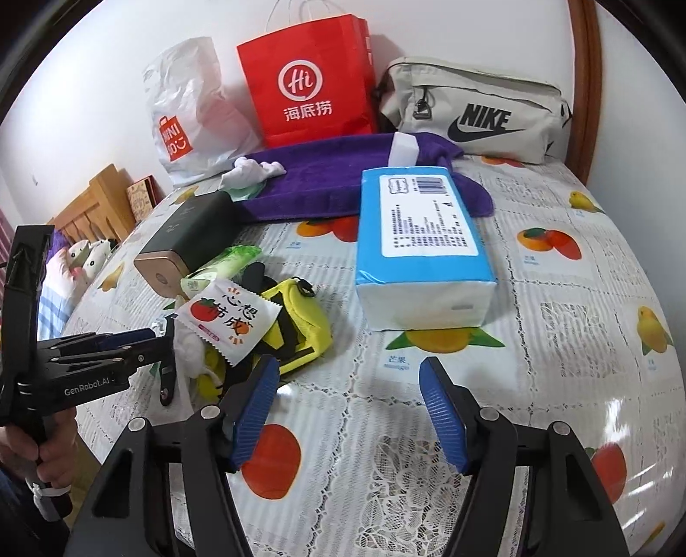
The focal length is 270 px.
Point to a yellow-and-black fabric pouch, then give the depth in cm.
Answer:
(300, 331), 18.1 cm

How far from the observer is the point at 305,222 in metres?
0.307

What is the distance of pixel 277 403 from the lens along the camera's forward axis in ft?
0.543

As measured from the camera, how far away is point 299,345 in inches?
6.90

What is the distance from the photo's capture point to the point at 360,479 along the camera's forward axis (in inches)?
4.88

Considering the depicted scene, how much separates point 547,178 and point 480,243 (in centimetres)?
33.9

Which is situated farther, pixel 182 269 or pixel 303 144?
pixel 303 144

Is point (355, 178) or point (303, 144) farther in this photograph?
point (303, 144)

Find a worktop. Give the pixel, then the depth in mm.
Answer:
(559, 344), 152 mm

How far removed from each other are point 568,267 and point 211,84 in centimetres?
63.4

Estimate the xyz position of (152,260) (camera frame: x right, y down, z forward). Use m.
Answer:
(-0.191, -0.020, 0.218)

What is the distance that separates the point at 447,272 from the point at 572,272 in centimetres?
17.4

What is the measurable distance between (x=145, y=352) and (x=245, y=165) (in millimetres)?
310

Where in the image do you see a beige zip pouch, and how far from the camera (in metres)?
(473,110), 0.338 metres

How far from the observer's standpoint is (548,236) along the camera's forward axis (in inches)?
9.14

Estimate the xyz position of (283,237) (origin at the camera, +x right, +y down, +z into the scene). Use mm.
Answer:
(-68, -47, 297)

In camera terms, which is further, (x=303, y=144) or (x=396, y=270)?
(x=303, y=144)

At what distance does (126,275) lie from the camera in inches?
12.46

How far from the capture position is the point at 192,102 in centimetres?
36.3

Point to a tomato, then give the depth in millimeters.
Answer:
(226, 322), 173 millimeters

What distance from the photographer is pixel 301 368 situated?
7.07 inches
